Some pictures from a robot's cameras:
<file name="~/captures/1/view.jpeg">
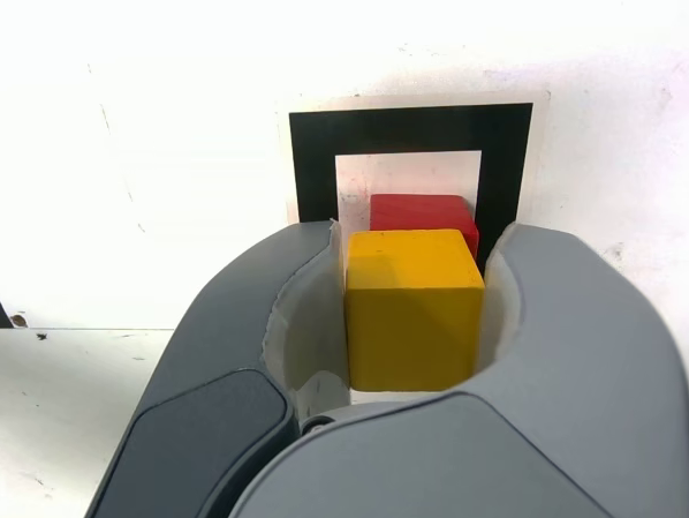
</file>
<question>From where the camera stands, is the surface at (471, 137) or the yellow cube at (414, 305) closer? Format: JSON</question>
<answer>{"answer": "yellow cube at (414, 305)"}</answer>
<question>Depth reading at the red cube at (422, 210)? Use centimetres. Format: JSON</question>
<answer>{"answer_cm": 18.5}</answer>
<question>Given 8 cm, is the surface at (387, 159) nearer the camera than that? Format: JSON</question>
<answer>{"answer": false}</answer>
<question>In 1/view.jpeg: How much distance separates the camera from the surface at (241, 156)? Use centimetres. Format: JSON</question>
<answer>{"answer_cm": 19.5}</answer>
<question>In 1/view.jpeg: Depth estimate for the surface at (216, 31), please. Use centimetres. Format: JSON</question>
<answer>{"answer_cm": 17.2}</answer>
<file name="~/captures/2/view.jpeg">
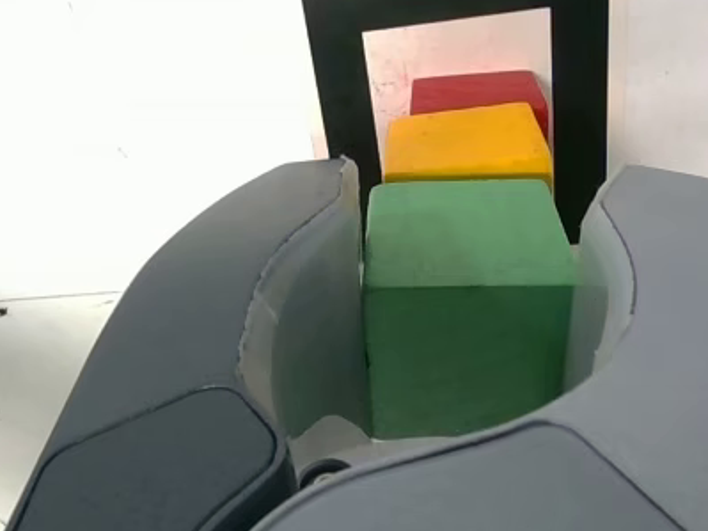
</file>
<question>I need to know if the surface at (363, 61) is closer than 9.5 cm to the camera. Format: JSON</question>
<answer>{"answer": false}</answer>
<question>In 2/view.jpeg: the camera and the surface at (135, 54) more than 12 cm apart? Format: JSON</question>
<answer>{"answer": true}</answer>
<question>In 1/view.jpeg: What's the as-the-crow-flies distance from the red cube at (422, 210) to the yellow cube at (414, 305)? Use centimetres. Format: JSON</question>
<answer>{"answer_cm": 6.9}</answer>
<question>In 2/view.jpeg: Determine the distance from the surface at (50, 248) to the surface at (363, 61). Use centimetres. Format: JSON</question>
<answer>{"answer_cm": 14.9}</answer>
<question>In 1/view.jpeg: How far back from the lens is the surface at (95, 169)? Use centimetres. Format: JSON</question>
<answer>{"answer_cm": 20.1}</answer>
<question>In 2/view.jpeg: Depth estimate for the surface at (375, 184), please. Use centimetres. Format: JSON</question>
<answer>{"answer_cm": 25.5}</answer>
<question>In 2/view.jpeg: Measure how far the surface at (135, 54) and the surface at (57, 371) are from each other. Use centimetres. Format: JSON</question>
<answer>{"answer_cm": 15.6}</answer>
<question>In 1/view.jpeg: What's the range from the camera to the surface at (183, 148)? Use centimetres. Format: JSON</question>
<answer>{"answer_cm": 19.4}</answer>
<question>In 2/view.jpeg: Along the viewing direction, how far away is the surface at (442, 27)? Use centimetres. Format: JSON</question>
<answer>{"answer_cm": 22.4}</answer>
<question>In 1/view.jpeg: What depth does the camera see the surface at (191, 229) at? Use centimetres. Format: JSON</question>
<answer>{"answer_cm": 21.3}</answer>
